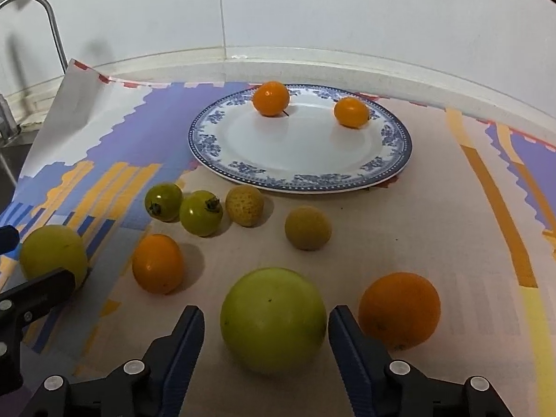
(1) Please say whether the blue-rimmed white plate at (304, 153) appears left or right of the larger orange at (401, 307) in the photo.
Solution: Left.
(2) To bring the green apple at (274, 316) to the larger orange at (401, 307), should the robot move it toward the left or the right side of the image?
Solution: Right.
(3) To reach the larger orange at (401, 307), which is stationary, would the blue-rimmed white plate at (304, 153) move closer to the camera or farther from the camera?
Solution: Closer.
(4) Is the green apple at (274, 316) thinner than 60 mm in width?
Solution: Yes.
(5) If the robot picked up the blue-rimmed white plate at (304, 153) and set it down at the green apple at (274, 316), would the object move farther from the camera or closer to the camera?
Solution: Closer.
